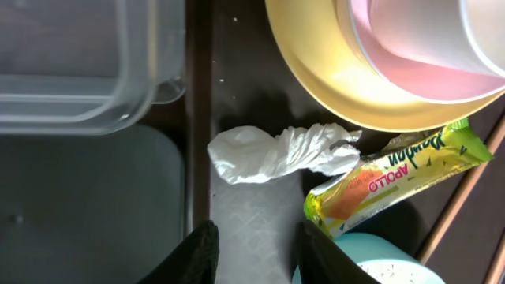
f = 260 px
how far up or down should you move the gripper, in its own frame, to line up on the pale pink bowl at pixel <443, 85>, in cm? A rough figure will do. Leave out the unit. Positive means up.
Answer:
4
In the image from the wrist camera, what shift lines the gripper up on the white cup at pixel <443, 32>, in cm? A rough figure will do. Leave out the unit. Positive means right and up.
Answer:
[7, 7]
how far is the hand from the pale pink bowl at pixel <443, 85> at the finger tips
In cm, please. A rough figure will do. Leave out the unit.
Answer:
13
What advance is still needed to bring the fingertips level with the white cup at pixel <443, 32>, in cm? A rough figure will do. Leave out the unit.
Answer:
3
